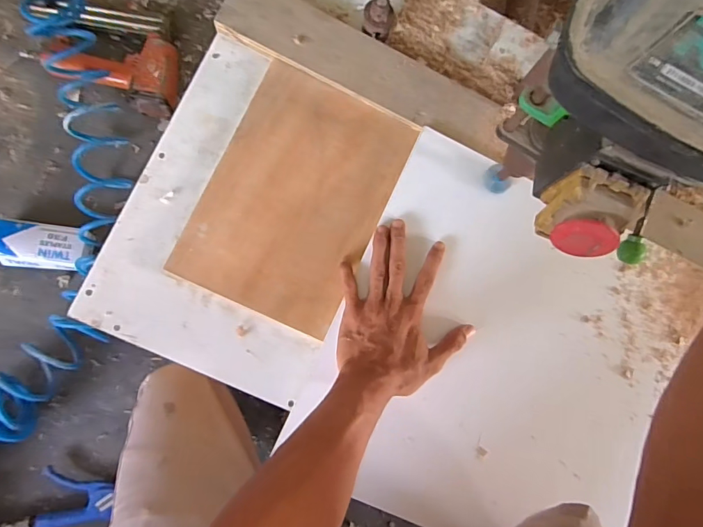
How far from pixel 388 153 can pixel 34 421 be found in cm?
63.9

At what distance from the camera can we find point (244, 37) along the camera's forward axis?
0.547 meters

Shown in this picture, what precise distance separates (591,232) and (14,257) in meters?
0.766

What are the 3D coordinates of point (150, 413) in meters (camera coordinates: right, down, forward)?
(-0.244, 0.185, 0.555)

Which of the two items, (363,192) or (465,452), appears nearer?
(465,452)

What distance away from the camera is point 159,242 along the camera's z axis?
0.519m

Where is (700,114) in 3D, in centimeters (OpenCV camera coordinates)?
(16.7, -7.0, 21.2)

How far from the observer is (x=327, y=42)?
0.545 meters

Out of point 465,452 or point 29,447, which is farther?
point 29,447

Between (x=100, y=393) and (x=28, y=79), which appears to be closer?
(x=100, y=393)

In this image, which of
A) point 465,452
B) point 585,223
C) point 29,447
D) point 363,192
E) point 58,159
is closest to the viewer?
point 585,223

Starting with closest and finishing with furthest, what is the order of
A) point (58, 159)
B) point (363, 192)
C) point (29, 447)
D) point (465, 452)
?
point (465, 452), point (363, 192), point (29, 447), point (58, 159)

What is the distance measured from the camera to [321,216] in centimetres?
53.1

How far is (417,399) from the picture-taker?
0.491 m

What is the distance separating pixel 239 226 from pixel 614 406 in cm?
47.9

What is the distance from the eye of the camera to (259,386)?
19.90 inches

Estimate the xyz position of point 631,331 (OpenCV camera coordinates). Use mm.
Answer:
(336, 81, 516)

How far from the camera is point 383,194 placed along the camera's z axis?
0.541m

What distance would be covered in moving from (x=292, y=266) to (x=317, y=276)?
0.101ft

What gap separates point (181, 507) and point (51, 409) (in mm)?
335

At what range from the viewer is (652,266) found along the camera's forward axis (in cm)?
53.6

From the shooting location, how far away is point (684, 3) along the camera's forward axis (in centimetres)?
19.0

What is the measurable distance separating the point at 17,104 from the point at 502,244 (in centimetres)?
74.6
